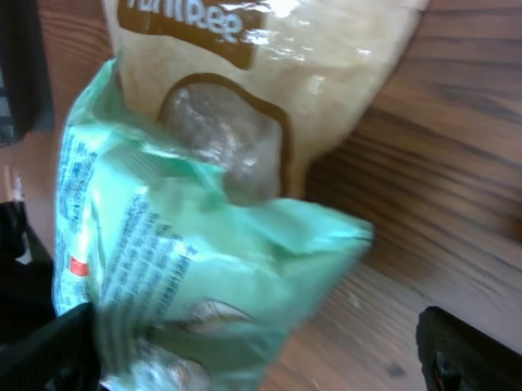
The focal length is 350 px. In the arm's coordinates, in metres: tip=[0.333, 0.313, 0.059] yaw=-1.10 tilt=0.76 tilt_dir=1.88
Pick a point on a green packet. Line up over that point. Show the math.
Green packet: at (202, 273)
Going straight down, the gripper lands at: (268, 323)
Error right in the picture ≈ 0.000 m
Error up in the picture ≈ 0.025 m
Picture right, in the arm's axes = (cos(yaw), sin(yaw)) = (cos(-1.10), sin(-1.10)) = (0.454, -0.891)
Picture up, in the arm's axes = (-sin(yaw), cos(yaw)) = (0.891, 0.454)
Move = error right · picture right + error up · picture up = 0.000 · (0.454, -0.891) + 0.025 · (0.891, 0.454) = (0.022, 0.011) m
Target = tip + move = (0.333, 0.313) + (0.022, 0.011) = (0.355, 0.324) m
Length of the move = √(0.022² + 0.011²) = 0.025 m
Already lined up (within 0.02 m)? 0.025 ≥ 0.02, so no
